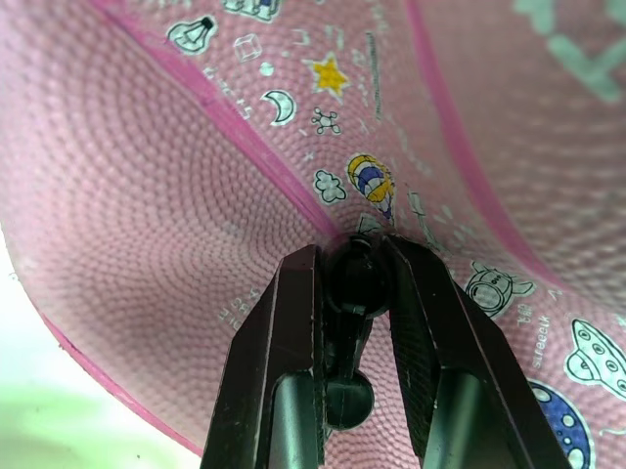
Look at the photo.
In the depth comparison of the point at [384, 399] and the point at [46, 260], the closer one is the point at [46, 260].
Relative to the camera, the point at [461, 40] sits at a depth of 66 mm.
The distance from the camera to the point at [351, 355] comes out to 89 mm.
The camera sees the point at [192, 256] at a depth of 87 mm.
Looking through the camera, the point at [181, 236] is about 82 mm away.
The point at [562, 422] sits 83 mm from the camera.
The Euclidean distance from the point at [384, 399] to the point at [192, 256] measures 64 mm.
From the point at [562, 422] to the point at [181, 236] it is 93 mm.
